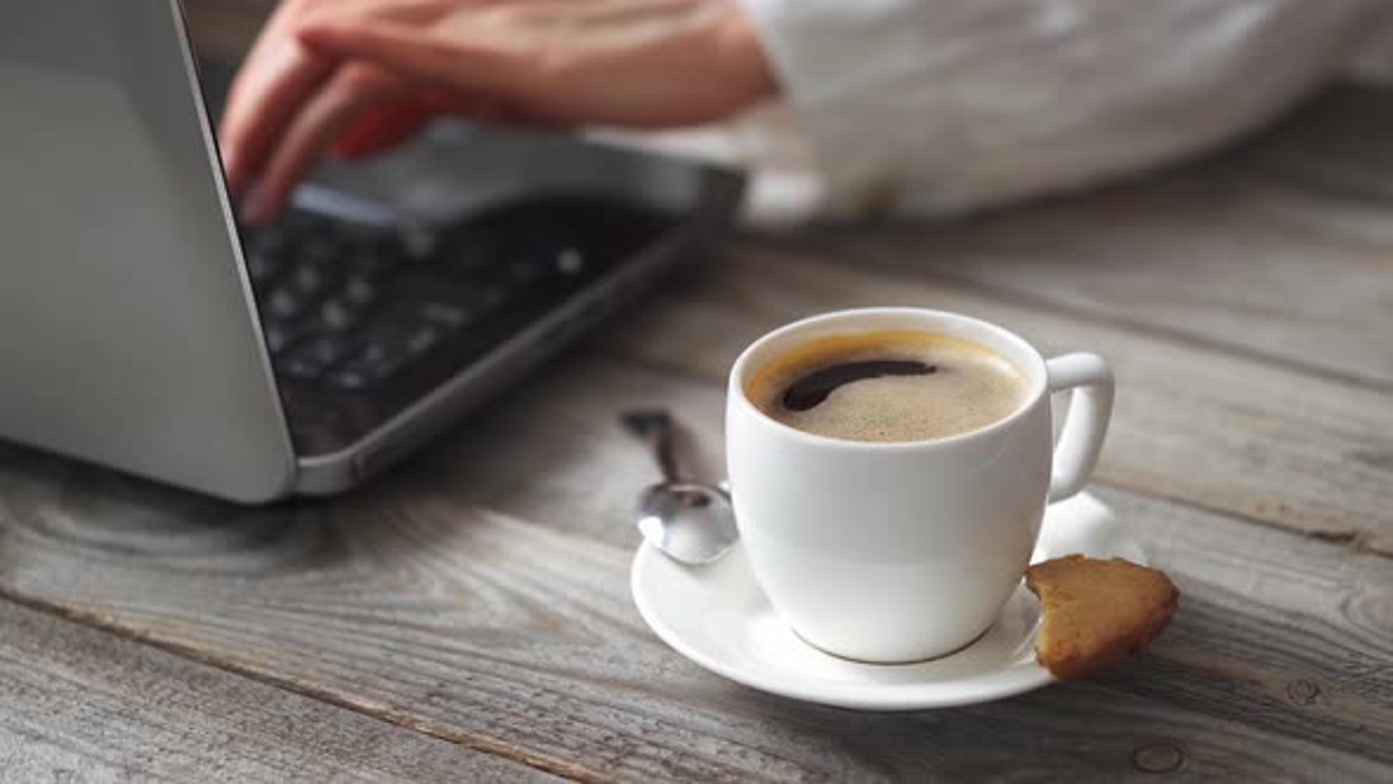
[request] Can you tell how far the cookie is from the camera?
[reply] About 653 millimetres from the camera.
[request] How much distance separates the camera from the spoon bowl?
[reply] Around 733 millimetres.
[request] Using depth, how far is the spoon bowl at 688,520 from the spot at pixel 508,617?
[reply] I'd say 60 millimetres.
